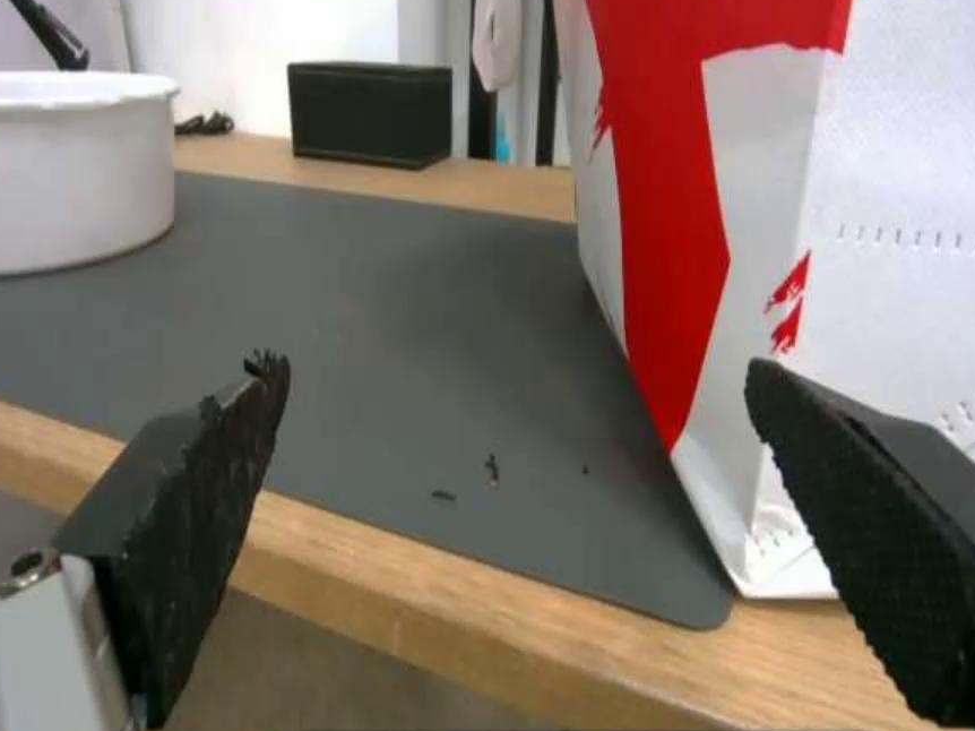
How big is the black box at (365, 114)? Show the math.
True size ~ 22.6 cm
Edges: (291, 111), (450, 118)
Apparent size = sqrt((450 - 291)**2 + (118 - 111)**2) = 159 px
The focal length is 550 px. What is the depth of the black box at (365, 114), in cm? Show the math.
Depth = focal length * true size / apparent size = 550 * 22.6 / 159 = 78.2 cm
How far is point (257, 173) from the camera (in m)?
0.717
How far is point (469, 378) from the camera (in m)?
0.325
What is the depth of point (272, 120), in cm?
93.2
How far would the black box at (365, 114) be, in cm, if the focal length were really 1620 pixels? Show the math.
Depth = focal length * true size / apparent size = 1620 * 22.6 / 159 = 230.3 cm
